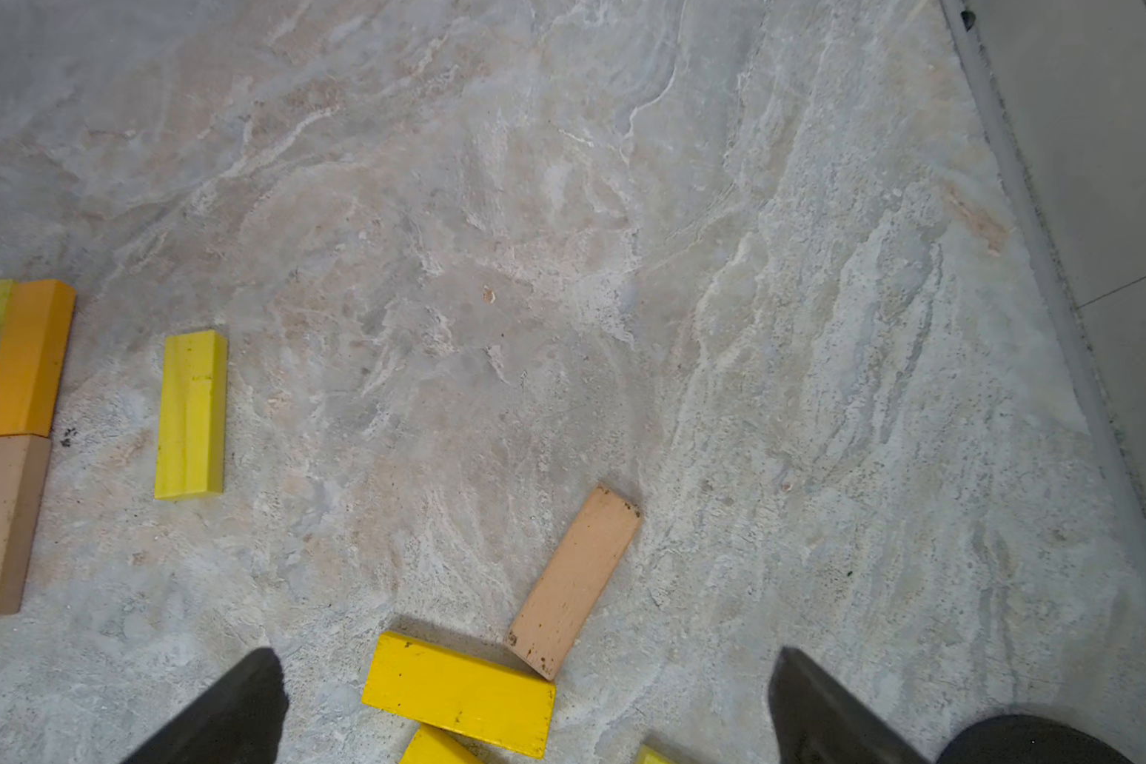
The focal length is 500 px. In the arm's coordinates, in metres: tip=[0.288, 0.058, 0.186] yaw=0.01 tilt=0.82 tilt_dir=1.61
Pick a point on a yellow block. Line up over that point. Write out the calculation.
Yellow block: pixel (429, 684)
Where the gripper would land: (530, 617)
Gap right in the picture ≈ -0.050 m
Gap up in the picture ≈ -0.028 m
Picture right, in the arm's axes = (cos(yaw), sin(yaw)) = (cos(0.01), sin(0.01)) = (1.000, 0.010)
Picture up, in the arm's axes = (-sin(yaw), cos(yaw)) = (-0.010, 1.000)
Move = gap right × picture right + gap up × picture up = -0.050 × (1.000, 0.010) + (-0.028) × (-0.010, 1.000) = (-0.050, -0.029) m
Goal = tip + move = (0.288, 0.058) + (-0.050, -0.029) = (0.238, 0.029) m
Length of the move = √((-0.050)² + (-0.029)²) = 0.058 m
Lined up before the move (within 0.02 m)? 0.058 ≥ 0.02, so no
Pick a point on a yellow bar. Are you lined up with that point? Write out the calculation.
Yellow bar: pixel (18, 409)
Where the gripper would land: (530, 617)
Gap right in the picture ≈ -0.298 m
Gap up in the picture ≈ 0.100 m
Picture right, in the arm's axes = (cos(yaw), sin(yaw)) = (cos(0.01), sin(0.01)) = (1.000, 0.010)
Picture up, in the arm's axes = (-sin(yaw), cos(yaw)) = (-0.010, 1.000)
Move = gap right × picture right + gap up × picture up = -0.298 × (1.000, 0.010) + 0.100 × (-0.010, 1.000) = (-0.299, 0.097) m
Goal = tip + move = (0.288, 0.058) + (-0.299, 0.097) = (-0.011, 0.155) m
Length of the move = √((-0.299)² + 0.097²) = 0.314 m
Lined up (within 0.02 m)? 0.314 ≥ 0.02, so no
